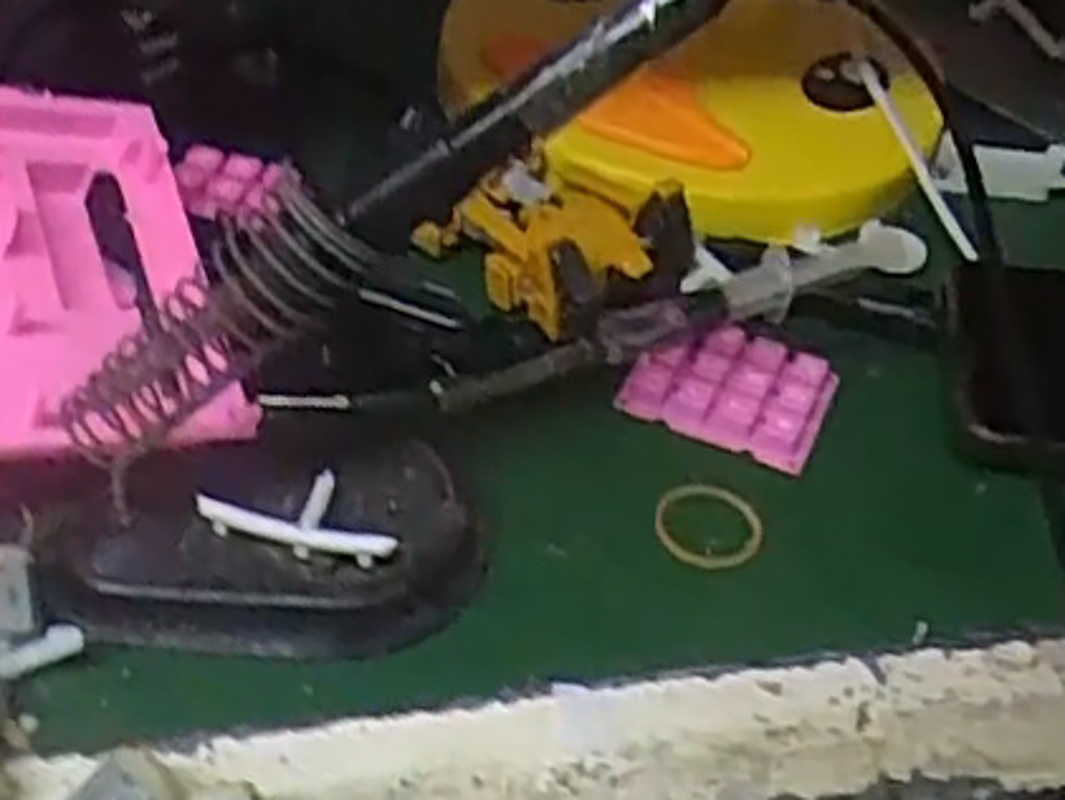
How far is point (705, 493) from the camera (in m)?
0.419
